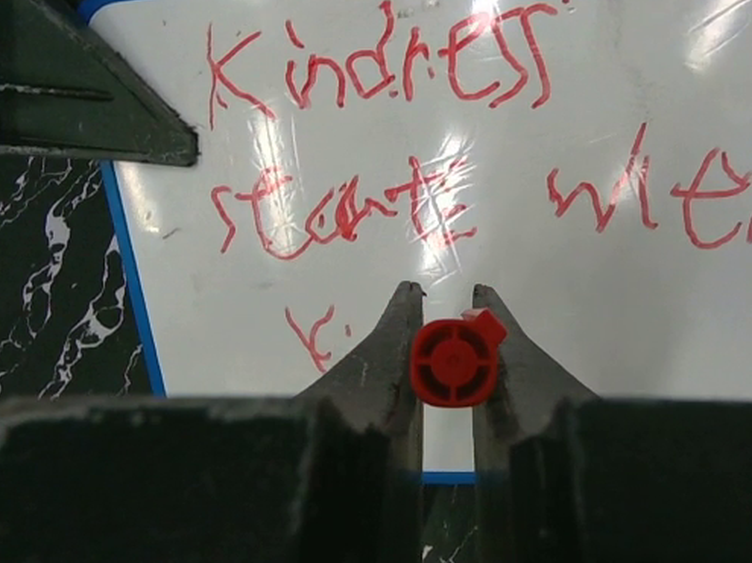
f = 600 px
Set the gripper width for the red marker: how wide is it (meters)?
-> 0.013 m.
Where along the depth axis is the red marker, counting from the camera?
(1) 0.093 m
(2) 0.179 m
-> 1
